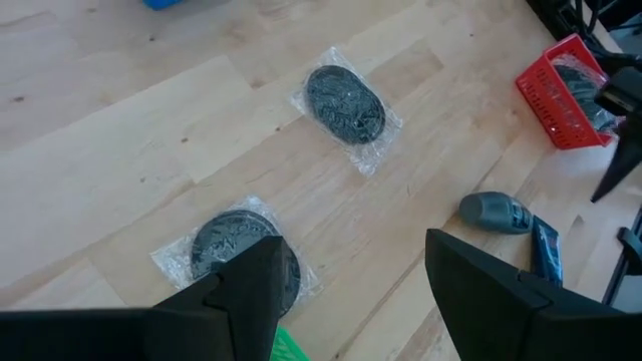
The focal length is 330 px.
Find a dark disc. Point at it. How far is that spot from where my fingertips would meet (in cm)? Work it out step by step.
Where the fingertips would meet: pixel (353, 240), depth ≈ 11.0 cm
Dark disc: pixel (346, 106), depth ≈ 35.0 cm
Forward = object depth - fingertip depth = 35.0 - 11.0 = 24.0 cm
Right of the fingertips ≈ 1.5 cm
Down from the fingertips ≈ -10.2 cm
Distance = √(forward² + right² + down²) = √(24.0² + 1.5² + (-10.2)²) = 26.1 cm
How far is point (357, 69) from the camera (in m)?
0.375
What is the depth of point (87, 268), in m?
0.230
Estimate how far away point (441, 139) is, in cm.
39.5
